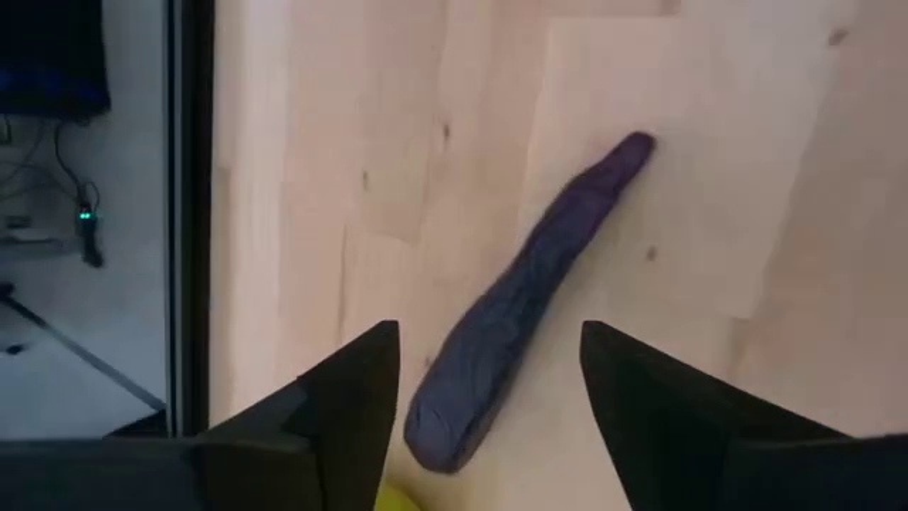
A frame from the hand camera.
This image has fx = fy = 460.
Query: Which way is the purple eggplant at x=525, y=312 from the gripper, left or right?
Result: My answer: right.
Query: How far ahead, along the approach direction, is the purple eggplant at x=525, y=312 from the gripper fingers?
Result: Approximately 6 cm.
